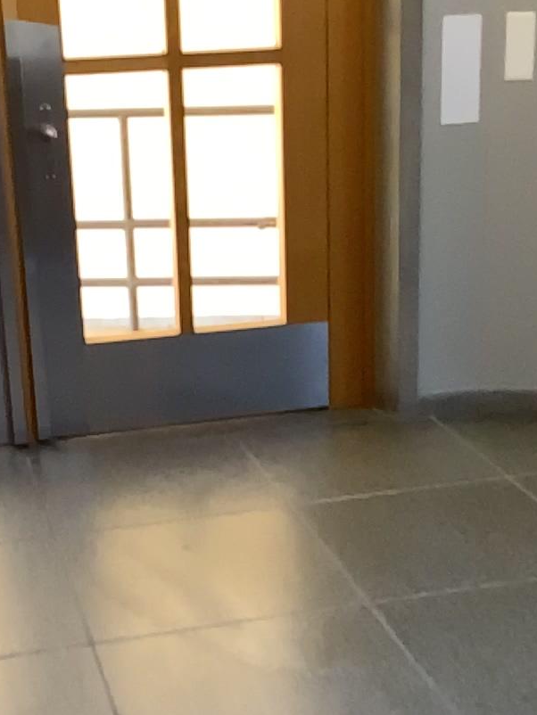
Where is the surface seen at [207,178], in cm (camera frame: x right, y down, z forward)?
(-20, -57, 461)

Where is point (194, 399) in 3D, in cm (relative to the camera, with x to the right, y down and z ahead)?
(-25, 14, 479)

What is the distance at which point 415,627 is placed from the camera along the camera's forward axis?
3.33 meters

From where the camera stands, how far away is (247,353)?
15.7 ft

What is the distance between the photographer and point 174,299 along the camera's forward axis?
184 inches

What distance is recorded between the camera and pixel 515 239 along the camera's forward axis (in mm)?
4738

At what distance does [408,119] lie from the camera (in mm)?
4647

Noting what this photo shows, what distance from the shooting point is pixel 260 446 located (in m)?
4.55

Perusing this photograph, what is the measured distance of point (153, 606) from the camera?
3.47 meters

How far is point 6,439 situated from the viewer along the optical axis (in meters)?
4.60

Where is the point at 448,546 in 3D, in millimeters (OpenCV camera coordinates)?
(479, 505, 3762)

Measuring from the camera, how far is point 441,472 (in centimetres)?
428
